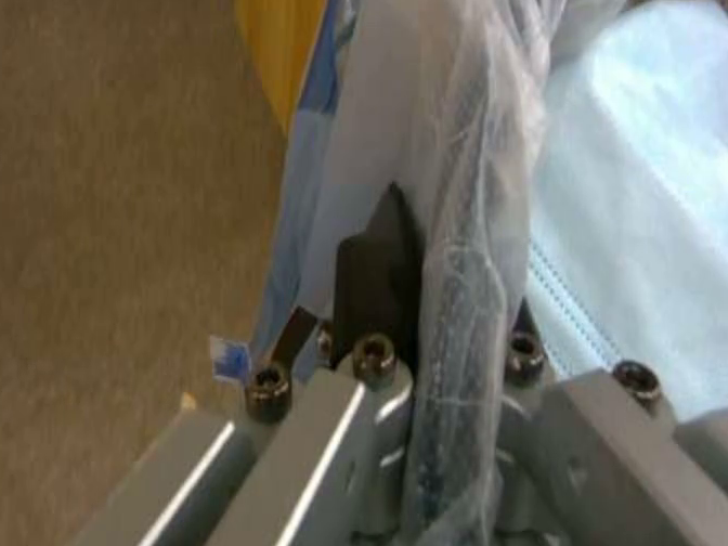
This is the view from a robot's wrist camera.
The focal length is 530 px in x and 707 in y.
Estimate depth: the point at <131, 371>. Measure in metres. Around 0.51 metres.
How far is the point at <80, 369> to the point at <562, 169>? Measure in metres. Around 0.50 metres.
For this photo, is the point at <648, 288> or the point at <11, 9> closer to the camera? The point at <648, 288>.
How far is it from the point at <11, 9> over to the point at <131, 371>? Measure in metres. Around 0.43 metres.
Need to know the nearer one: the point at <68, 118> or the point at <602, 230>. The point at <602, 230>.
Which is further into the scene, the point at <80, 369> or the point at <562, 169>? The point at <80, 369>.
